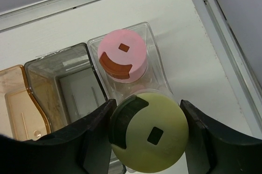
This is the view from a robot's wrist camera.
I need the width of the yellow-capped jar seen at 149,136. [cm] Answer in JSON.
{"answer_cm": 4.6}

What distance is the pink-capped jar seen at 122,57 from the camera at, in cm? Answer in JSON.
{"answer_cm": 17.1}

